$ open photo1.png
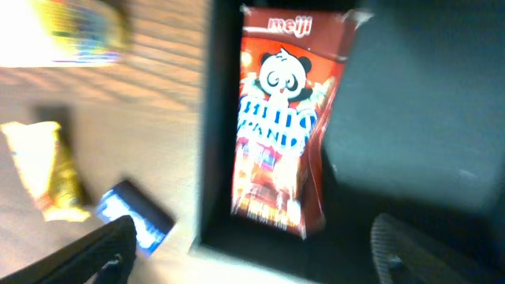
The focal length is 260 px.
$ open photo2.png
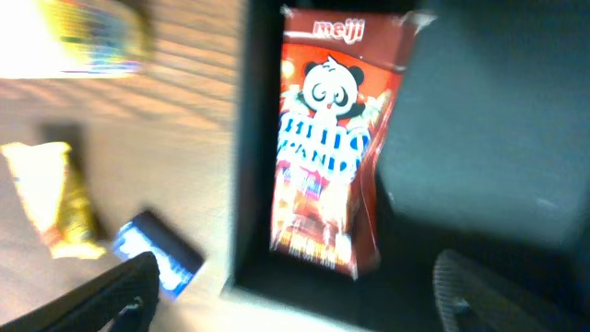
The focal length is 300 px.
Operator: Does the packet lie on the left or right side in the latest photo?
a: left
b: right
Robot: a
